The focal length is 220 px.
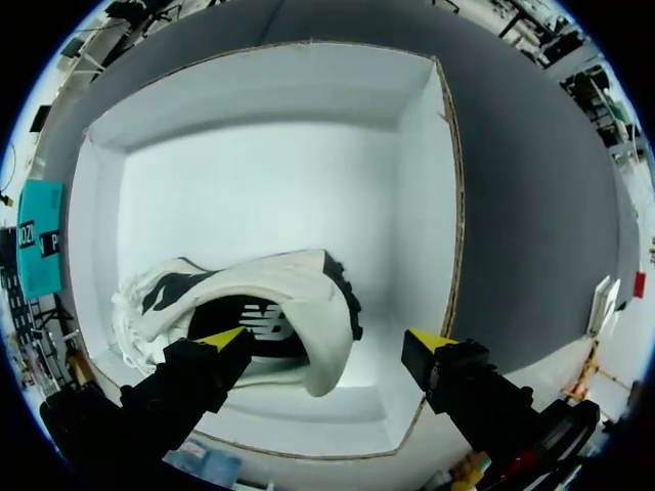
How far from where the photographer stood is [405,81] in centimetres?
11.6

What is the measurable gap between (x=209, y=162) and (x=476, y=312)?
347mm

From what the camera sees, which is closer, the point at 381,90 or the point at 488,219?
the point at 381,90

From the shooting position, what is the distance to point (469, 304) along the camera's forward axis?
204mm

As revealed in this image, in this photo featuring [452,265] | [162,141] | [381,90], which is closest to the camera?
[452,265]

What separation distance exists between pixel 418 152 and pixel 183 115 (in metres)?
0.235

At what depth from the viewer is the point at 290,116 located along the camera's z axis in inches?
7.41

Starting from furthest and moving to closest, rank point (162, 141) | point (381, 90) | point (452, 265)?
point (162, 141), point (381, 90), point (452, 265)

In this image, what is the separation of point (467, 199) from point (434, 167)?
117 mm

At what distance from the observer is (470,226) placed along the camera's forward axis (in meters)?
0.199

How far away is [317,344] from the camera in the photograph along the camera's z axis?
0.097 meters

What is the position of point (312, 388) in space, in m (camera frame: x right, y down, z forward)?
(-0.009, 0.077, 0.104)

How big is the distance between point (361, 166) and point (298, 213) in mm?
75

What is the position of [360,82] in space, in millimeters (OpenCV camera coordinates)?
(25, -131, 129)

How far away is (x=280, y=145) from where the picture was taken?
193 mm

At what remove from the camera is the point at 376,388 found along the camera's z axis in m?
0.202

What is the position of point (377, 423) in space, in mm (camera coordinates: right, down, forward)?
(46, 162, 151)

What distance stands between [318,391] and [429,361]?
0.063 metres

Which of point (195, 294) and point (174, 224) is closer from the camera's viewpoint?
point (195, 294)

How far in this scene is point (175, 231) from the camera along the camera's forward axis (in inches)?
7.76

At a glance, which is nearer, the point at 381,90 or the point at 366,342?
the point at 381,90

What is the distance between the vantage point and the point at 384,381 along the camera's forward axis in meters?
0.188

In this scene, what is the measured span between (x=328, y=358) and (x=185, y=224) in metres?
0.201
